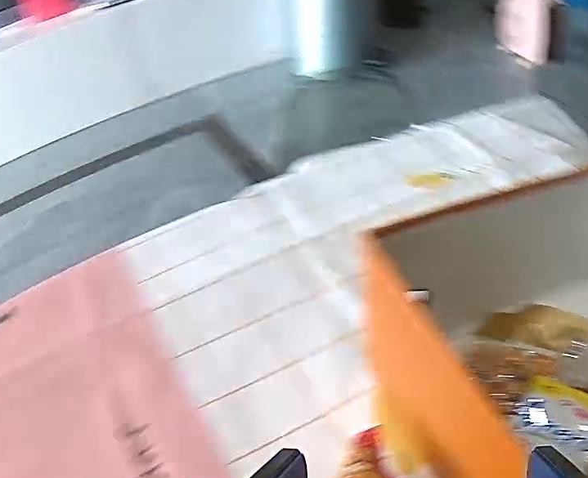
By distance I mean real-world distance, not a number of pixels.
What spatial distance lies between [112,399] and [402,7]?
1870 millimetres

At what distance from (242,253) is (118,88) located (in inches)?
51.45

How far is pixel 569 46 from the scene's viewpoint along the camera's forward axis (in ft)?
6.034

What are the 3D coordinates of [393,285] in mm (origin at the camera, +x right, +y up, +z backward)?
(49, -23, -295)

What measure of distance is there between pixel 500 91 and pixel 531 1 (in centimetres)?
31.9

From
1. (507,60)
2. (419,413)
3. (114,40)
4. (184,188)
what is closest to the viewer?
(419,413)

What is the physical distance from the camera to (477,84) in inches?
64.17

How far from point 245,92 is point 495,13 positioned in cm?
102.1

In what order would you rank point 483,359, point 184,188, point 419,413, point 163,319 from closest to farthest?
point 419,413, point 483,359, point 163,319, point 184,188

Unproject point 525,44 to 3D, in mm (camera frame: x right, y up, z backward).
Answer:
(673, 609, -1691)

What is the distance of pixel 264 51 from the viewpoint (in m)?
1.795

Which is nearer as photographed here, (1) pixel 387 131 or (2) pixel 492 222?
(2) pixel 492 222

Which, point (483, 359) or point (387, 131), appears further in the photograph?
point (387, 131)

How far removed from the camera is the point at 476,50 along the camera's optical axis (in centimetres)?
182.3

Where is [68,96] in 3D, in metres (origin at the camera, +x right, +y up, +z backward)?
(-0.633, 0.399, -1.579)

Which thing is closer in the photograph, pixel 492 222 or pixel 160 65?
pixel 492 222

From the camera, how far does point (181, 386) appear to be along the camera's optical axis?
0.401m

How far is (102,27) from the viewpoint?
152.9cm

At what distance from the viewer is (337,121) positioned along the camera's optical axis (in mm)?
1518

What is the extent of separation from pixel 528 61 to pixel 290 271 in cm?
156.6

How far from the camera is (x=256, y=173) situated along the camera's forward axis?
1.364 m

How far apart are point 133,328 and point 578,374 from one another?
0.314 m

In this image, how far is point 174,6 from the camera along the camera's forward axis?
1.598m
